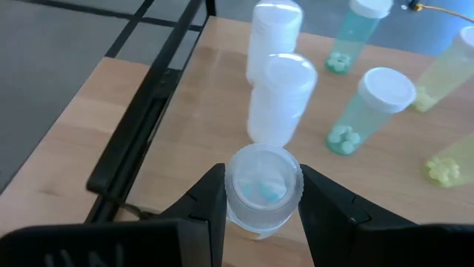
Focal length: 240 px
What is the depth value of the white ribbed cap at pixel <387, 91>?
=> 12.2 centimetres
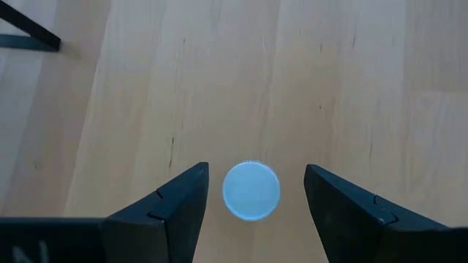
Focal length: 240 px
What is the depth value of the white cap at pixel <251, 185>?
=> 10.8 centimetres
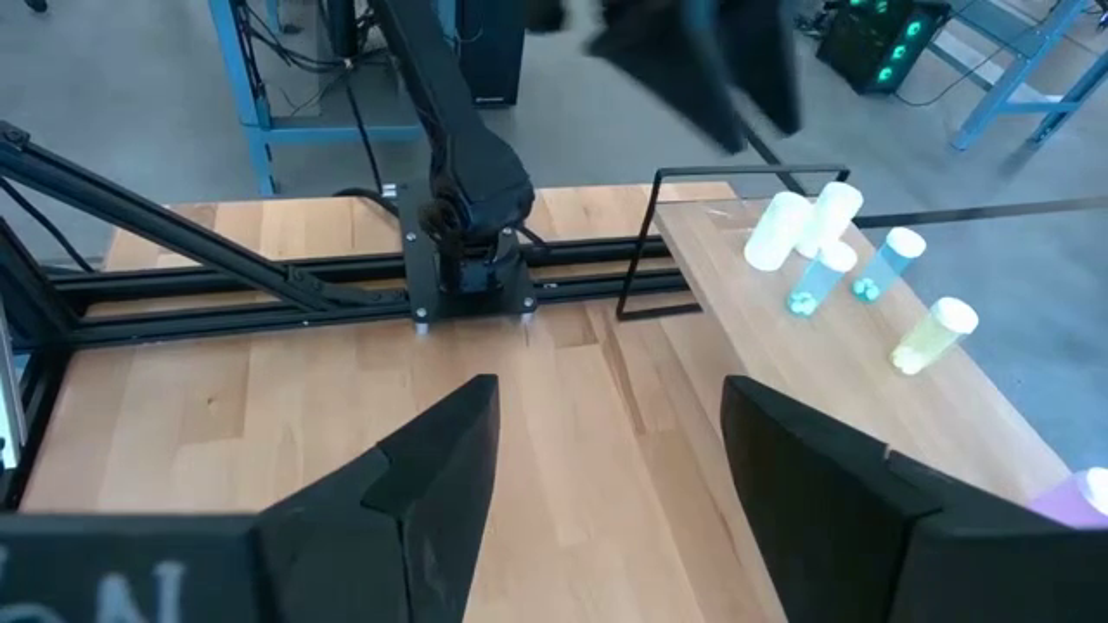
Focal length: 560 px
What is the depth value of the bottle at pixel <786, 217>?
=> 43.6 centimetres
